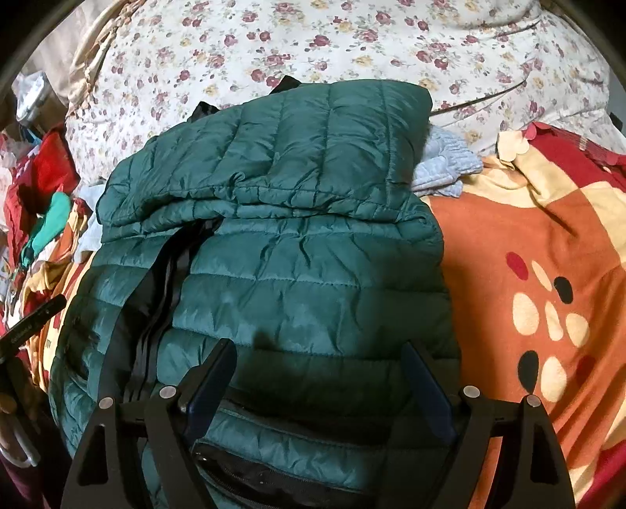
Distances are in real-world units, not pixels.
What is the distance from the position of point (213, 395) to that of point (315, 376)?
0.06 metres

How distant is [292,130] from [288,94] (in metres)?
0.08

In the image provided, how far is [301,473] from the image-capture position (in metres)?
0.09

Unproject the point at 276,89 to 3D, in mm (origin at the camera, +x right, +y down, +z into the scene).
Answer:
(-51, -249, 246)

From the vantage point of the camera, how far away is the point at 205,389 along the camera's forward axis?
0.07 m

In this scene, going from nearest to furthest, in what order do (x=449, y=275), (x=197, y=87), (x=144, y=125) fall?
(x=449, y=275)
(x=197, y=87)
(x=144, y=125)

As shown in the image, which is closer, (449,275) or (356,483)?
(356,483)

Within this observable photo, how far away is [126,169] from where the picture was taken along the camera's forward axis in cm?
24.3

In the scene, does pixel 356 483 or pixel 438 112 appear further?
pixel 438 112

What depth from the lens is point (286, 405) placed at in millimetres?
115

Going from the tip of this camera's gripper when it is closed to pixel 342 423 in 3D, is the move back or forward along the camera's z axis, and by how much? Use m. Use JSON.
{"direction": "back", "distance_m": 0.023}

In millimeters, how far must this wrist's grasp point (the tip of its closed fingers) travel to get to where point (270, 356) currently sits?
27

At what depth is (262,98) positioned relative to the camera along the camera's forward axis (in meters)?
0.22

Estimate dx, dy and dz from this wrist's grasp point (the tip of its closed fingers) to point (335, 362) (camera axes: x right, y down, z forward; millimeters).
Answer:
(10, 9, -6)

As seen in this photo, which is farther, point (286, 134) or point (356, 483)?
point (286, 134)

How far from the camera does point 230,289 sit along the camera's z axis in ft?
0.53

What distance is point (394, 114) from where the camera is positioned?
17.0 centimetres

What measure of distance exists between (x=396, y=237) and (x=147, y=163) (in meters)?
0.32

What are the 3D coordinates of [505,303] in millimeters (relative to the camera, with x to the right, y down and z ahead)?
(150, 21, 147)

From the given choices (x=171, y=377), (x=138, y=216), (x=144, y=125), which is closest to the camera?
(x=171, y=377)

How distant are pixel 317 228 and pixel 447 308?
11.3 centimetres

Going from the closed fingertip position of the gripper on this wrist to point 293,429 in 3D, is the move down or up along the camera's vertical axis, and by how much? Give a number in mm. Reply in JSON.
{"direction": "down", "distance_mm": 43}

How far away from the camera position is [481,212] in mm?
210

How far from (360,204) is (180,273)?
6.03 inches

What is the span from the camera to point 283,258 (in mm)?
170

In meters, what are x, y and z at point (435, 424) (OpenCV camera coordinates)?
(0.043, 0.052, 0.067)

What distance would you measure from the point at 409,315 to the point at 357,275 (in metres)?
0.04
